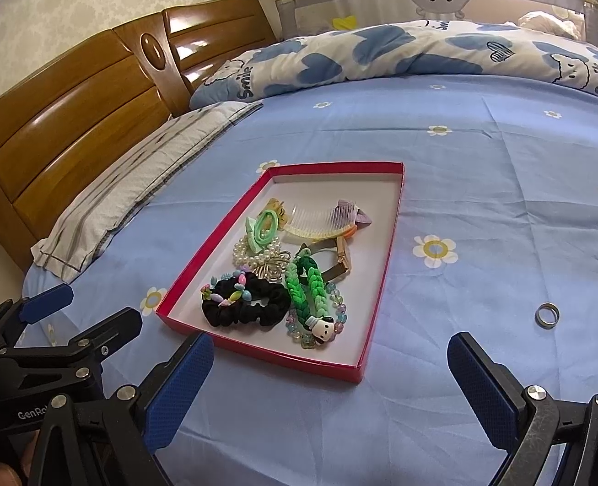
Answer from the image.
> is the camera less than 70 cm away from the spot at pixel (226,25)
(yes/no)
No
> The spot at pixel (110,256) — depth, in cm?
Its depth is about 44.3 cm.
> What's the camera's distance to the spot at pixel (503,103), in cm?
I'd estimate 47.9 cm.
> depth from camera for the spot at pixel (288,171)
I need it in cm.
43.7 cm, roughly.
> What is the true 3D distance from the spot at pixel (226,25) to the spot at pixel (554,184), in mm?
Roughly 1573 mm.
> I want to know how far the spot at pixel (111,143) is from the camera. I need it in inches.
The camera is 31.6 in from the spot at pixel (111,143).
